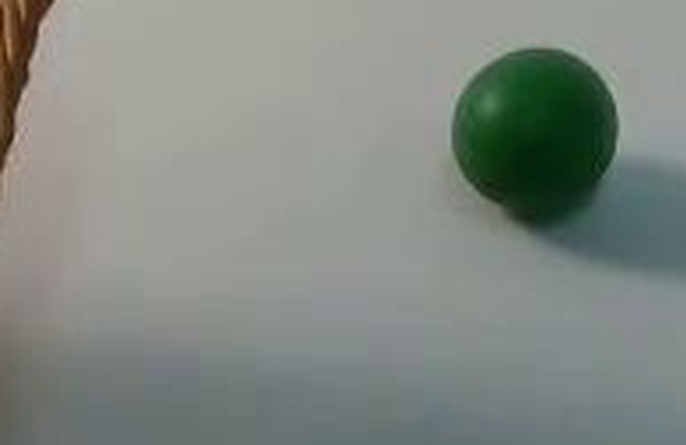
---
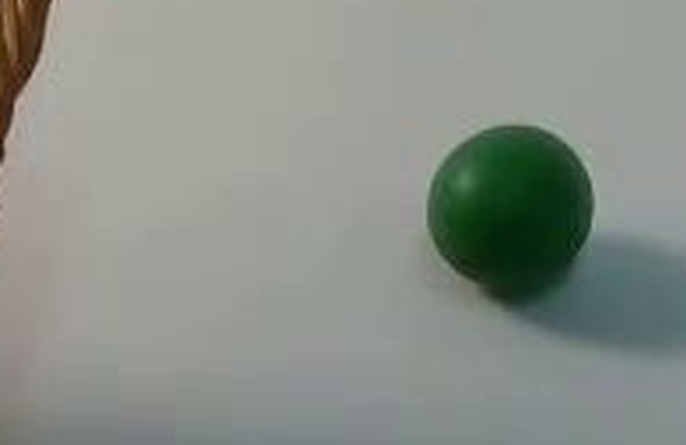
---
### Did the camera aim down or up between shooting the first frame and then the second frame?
up

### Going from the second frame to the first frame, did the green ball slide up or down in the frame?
up

